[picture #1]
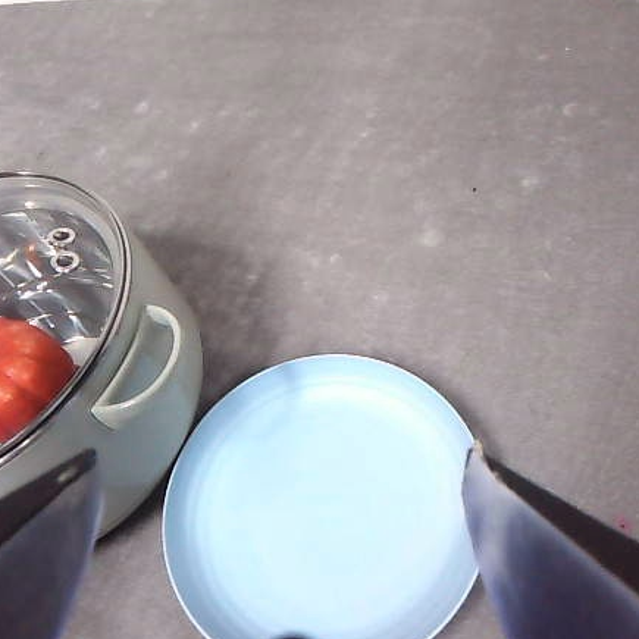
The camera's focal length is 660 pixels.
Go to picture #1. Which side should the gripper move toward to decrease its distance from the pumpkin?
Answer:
left
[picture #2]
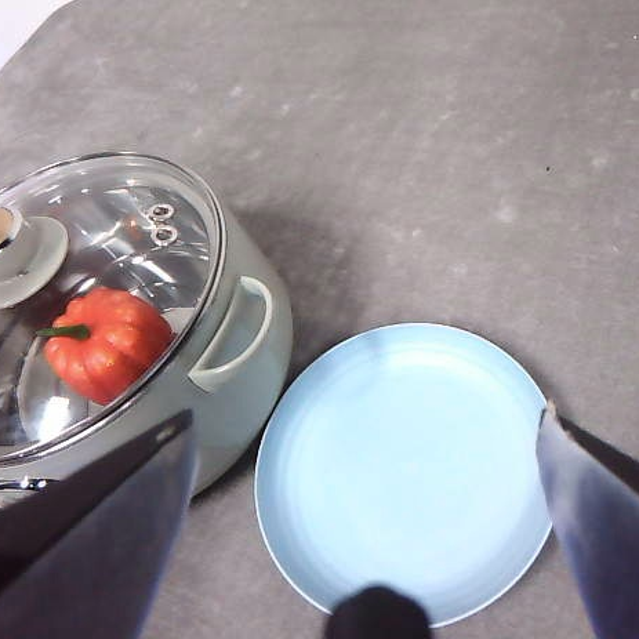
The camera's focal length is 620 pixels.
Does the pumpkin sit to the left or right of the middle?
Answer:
left
